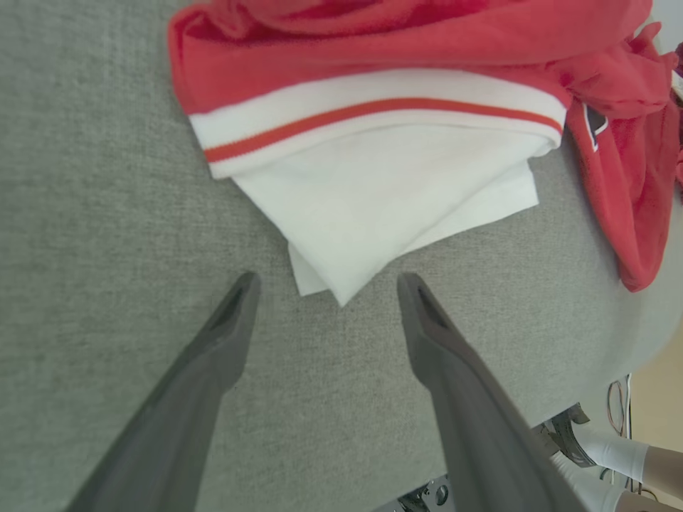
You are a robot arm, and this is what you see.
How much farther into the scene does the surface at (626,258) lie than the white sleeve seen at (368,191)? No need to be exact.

Compared with the white sleeve seen at (368,191), the surface at (626,258) is farther from the lens by 123 millimetres.

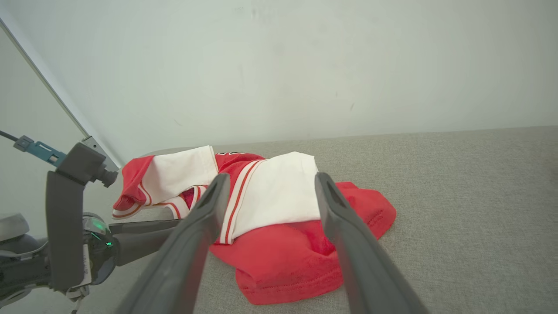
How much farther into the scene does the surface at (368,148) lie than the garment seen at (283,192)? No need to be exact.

Compared with the garment seen at (283,192), the surface at (368,148) is farther from the lens by 111 millimetres.

